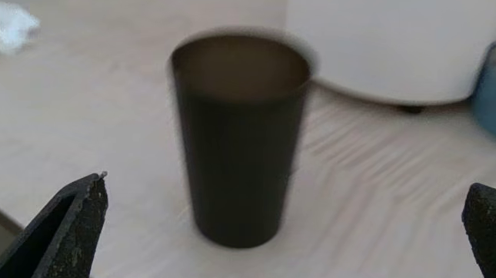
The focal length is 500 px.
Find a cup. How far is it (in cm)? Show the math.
Position in the image: (241, 69)
Edges: (235, 30), (268, 239)
Size in the image = √((268 − 235)² + (239 − 30)²) = 212 px
Actual size ≈ 13.0 cm
Distance from the camera = focal length × actual size / size in the image = 500 × 13.0 / 212 = 30.7 cm
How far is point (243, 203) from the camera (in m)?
0.297
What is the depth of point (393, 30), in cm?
40.3
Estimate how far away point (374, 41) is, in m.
0.415
